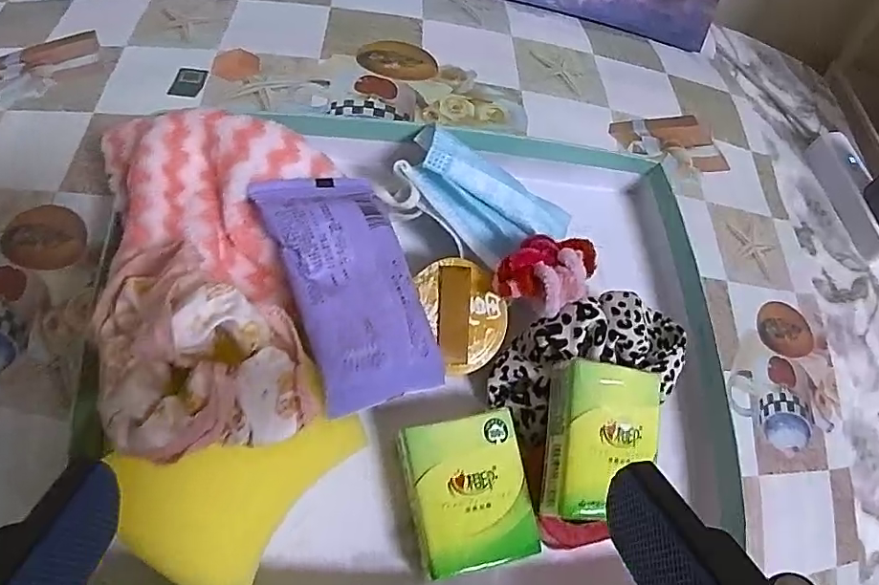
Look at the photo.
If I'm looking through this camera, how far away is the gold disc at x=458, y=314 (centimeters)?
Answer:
25 centimeters
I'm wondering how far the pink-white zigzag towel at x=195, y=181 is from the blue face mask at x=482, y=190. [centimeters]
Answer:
14 centimeters
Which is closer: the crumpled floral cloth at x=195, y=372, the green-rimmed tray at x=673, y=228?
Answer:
the crumpled floral cloth
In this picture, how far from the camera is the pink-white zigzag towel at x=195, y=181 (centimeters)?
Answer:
25 centimeters
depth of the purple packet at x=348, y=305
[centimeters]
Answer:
23 centimeters
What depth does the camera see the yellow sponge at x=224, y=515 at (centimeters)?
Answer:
19 centimeters
